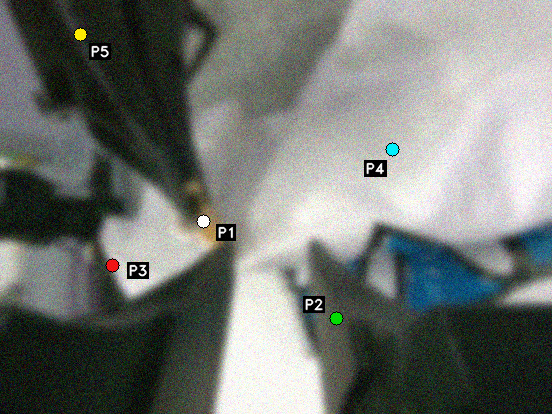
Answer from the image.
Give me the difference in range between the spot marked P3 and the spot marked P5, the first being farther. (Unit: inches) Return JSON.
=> {"value_in": 12.7}
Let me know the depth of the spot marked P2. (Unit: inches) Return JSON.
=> {"value_in": 2.8}
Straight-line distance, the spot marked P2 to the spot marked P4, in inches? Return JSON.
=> {"value_in": 5.4}
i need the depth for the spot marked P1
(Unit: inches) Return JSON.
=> {"value_in": 7.0}
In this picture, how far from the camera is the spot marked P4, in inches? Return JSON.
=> {"value_in": 7.4}
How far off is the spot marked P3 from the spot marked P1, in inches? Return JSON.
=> {"value_in": 13.4}
